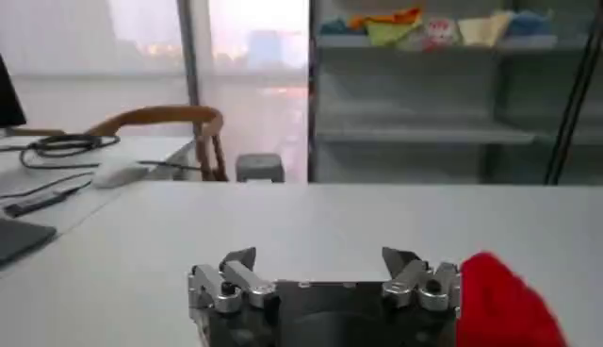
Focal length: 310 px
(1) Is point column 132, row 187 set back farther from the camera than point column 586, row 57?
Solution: No.
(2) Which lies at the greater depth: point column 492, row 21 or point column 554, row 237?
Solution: It would be point column 492, row 21.
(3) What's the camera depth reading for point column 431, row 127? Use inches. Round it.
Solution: It's 53in away.
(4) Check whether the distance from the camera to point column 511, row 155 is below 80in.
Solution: Yes.
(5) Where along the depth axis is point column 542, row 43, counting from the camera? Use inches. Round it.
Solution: The depth is 45in.
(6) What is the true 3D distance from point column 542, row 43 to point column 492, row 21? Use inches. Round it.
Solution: They're about 9in apart.
